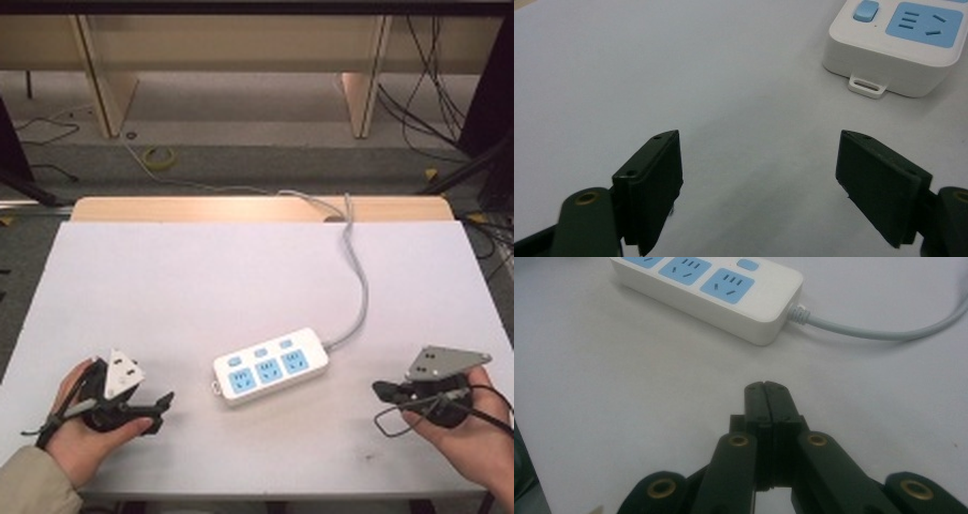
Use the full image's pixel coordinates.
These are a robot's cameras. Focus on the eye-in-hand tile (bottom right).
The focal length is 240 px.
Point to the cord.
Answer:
(890, 336)

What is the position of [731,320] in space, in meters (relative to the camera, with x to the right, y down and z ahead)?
(-0.007, -0.052, 0.192)

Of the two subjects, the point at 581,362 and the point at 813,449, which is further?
the point at 581,362

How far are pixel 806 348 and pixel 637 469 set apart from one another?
156 mm

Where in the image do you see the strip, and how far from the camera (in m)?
[708,288], 0.193 m

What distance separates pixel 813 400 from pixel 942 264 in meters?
0.24

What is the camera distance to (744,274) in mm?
202

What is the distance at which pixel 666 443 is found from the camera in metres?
0.16

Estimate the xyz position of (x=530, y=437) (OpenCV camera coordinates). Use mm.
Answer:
(-142, 35, 161)

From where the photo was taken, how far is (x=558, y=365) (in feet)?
0.62

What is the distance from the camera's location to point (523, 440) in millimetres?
161

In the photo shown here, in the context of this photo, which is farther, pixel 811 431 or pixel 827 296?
pixel 827 296

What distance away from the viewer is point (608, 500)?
0.473ft

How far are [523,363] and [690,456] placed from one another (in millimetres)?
155

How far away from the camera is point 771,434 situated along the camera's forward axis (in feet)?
0.27

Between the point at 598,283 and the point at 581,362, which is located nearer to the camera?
the point at 581,362

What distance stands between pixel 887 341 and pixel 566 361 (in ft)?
0.88

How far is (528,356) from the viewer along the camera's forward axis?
0.19 metres

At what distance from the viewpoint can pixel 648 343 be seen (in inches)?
7.92
